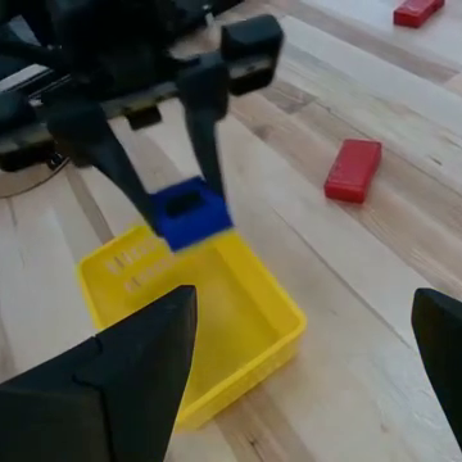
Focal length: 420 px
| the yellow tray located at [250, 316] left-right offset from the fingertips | Left: 2.3 cm. |
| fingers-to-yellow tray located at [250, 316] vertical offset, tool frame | Down: 11.5 cm. |
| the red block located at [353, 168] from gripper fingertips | 27.4 cm. |
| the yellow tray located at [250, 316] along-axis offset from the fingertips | 18.1 cm. |
